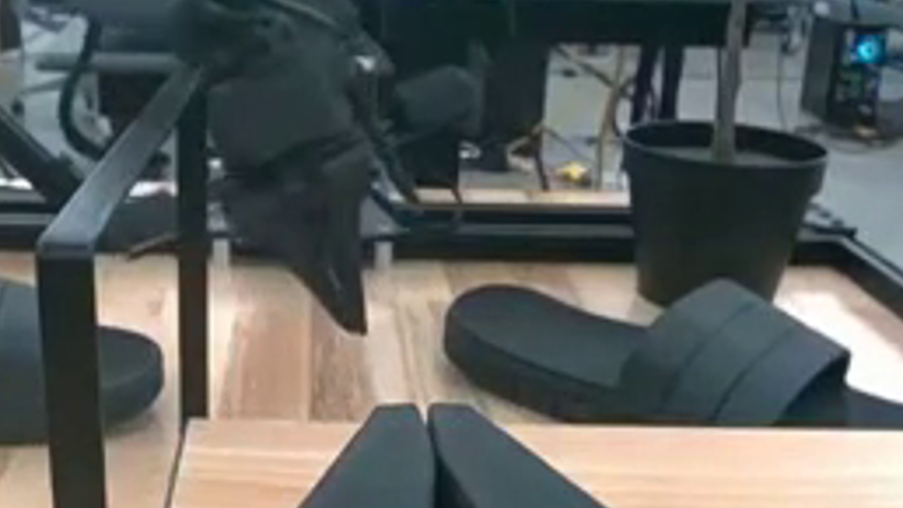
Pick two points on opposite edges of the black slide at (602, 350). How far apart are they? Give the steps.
True size: about 19.5 cm
Endpoints: (445, 347), (848, 356)
Size in the image = sqrt((848 - 445)^2 + (356 - 347)^2) = 403 px
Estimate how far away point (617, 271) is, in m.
0.74
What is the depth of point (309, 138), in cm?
51.8
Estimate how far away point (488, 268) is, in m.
0.74
